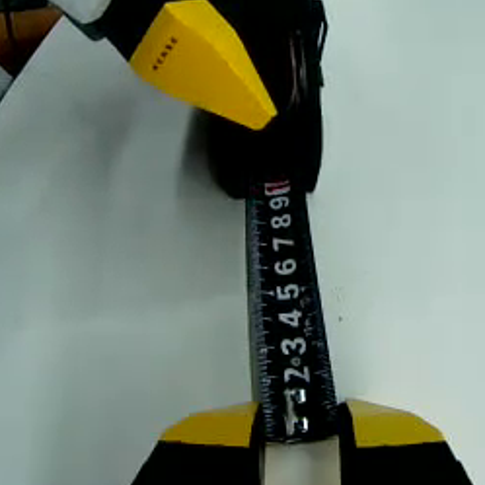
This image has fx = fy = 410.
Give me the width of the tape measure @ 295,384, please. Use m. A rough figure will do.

0.02 metres.

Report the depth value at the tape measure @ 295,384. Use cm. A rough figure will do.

12 centimetres.

